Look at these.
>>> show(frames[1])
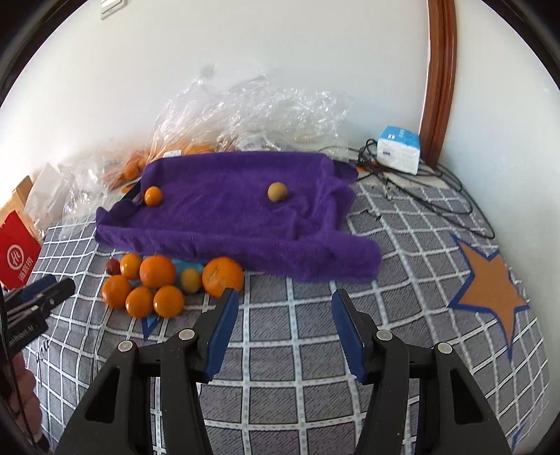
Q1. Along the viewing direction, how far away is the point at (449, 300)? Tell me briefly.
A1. Somewhere near 0.175 meters.

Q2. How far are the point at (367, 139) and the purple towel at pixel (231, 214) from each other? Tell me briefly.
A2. Around 0.413 meters, point to point.

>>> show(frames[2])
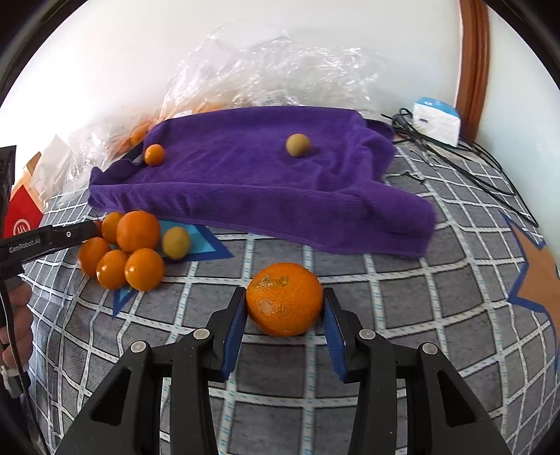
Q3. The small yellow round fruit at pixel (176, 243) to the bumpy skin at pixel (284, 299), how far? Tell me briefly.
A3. Best guess: 0.098 meters.

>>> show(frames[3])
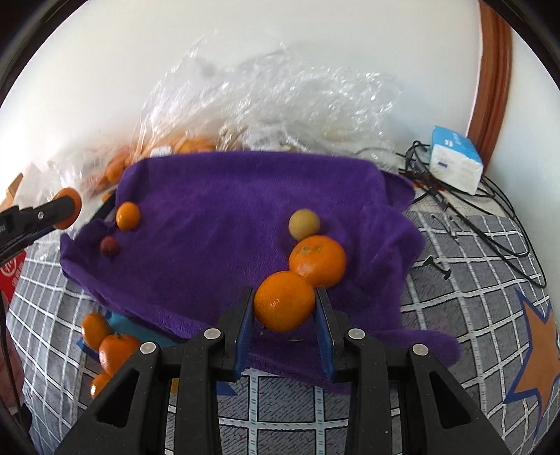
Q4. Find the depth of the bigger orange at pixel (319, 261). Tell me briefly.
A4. Looks like 0.142 meters.

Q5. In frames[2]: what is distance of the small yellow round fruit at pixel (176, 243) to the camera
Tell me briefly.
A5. Roughly 0.148 meters from the viewpoint.

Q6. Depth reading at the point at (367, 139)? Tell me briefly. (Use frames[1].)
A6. 0.483 meters, roughly.

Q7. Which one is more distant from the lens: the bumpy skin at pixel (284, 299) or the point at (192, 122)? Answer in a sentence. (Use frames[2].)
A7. The more distant is the point at (192, 122).

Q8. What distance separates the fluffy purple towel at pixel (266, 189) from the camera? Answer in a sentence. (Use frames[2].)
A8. The fluffy purple towel at pixel (266, 189) sits about 0.143 meters away.

